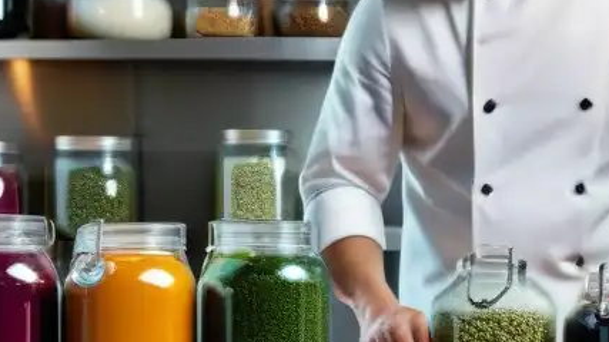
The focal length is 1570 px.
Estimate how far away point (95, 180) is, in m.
2.914
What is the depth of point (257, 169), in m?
2.924
